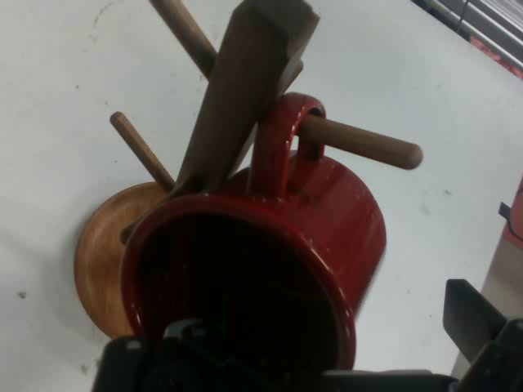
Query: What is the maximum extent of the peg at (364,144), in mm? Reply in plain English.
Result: The physical length of the peg at (364,144) comes to roughly 45 mm.
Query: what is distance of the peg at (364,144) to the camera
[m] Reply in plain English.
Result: The peg at (364,144) sits 0.172 m from the camera.
